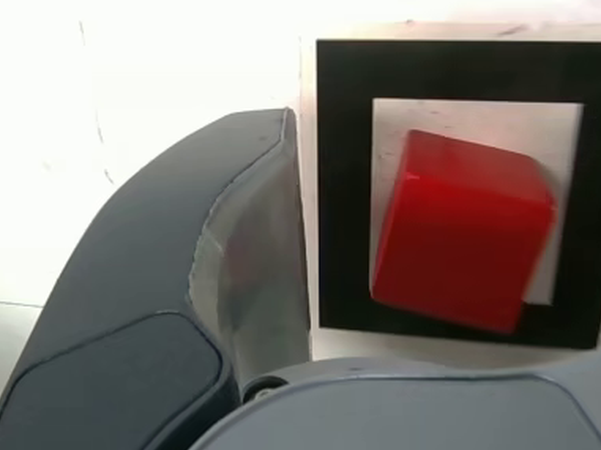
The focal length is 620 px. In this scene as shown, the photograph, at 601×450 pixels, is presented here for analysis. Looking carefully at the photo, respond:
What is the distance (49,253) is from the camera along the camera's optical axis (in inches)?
9.51

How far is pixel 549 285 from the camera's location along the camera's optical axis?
20.9 cm

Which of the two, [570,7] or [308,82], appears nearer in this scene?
[570,7]

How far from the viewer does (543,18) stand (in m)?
0.172

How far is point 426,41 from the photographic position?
0.181 m

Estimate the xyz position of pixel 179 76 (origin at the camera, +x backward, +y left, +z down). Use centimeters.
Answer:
(-20.0, 4.0, -4.9)

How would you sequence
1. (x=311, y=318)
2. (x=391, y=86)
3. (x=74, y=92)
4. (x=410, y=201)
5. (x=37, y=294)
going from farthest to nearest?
(x=37, y=294) > (x=311, y=318) > (x=74, y=92) > (x=391, y=86) > (x=410, y=201)

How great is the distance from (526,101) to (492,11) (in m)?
0.029

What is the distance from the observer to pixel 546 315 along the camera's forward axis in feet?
0.701

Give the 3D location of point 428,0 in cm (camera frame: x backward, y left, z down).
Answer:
(-17.6, -3.7, -6.5)

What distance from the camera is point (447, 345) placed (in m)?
0.226

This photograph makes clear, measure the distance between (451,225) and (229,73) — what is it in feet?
0.279

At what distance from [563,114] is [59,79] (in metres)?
0.165

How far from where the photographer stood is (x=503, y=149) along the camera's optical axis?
0.626ft

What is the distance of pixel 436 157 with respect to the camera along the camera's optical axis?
0.179m

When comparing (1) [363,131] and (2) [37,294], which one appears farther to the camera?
(2) [37,294]

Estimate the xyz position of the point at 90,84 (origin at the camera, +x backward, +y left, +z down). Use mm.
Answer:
(-207, 72, -48)

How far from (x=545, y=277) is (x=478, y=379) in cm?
15.9

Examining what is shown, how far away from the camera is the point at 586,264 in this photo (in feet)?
0.667

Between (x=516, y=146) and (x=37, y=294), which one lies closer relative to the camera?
(x=516, y=146)

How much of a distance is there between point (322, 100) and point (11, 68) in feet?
0.362

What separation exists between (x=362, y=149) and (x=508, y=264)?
59 millimetres

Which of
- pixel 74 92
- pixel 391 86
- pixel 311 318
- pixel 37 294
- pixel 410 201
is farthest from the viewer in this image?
pixel 37 294
